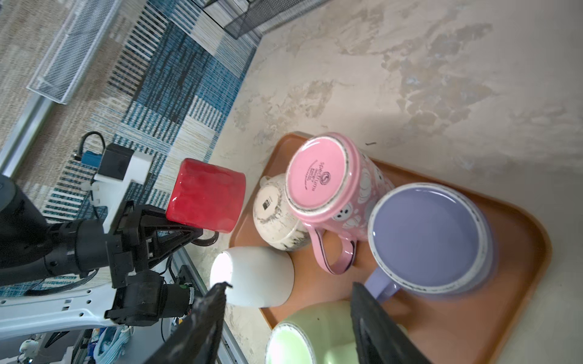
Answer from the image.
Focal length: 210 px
[request] What's the fingertip-to-target distance if the target is the upturned purple mug located at column 429, row 235? Give it in centimeters. Roughly is fine.
[reply] 11 centimeters
